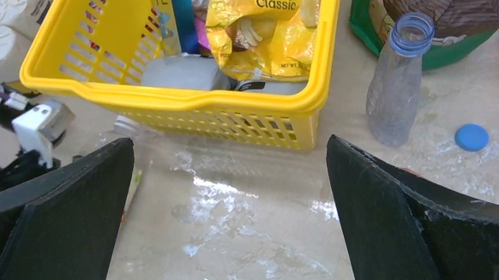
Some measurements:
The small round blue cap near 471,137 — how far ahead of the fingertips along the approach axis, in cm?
14.5 centimetres

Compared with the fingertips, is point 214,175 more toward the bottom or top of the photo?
Bottom

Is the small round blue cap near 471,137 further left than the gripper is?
Nope

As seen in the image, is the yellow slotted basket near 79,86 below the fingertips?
Nope

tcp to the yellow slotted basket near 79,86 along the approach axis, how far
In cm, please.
13.4 centimetres

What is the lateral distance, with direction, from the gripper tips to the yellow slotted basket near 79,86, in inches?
5.6 inches to the left

